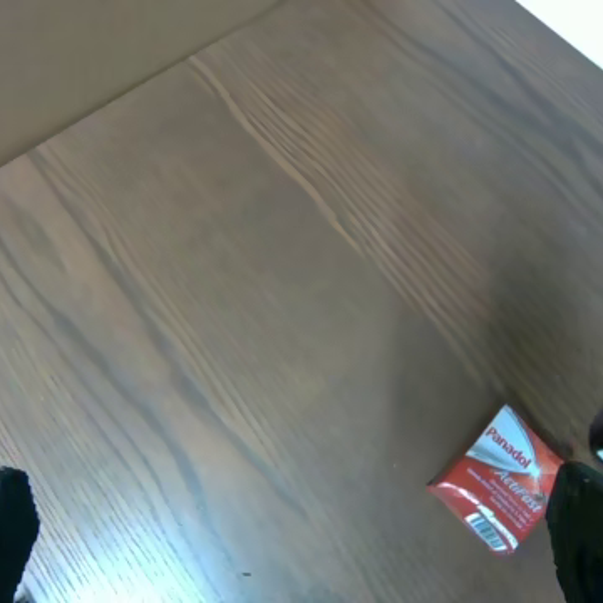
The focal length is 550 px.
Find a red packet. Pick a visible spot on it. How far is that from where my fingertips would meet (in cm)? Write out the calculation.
Where the fingertips would meet: at (273, 494), depth ≈ 9.5 cm
Red packet: at (496, 486), depth ≈ 39.7 cm
Ahead = object depth - fingertip depth = 39.7 - 9.5 = 30.2 cm
Right of the fingertips ≈ 16.1 cm
Down from the fingertips ≈ 10.1 cm
Straight-line distance = √(ahead² + right² + down²) = √(30.2² + 16.1² + 10.1²) = 35.7 cm
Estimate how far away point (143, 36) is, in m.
0.568
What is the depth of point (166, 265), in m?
0.500
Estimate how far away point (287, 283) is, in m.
0.493
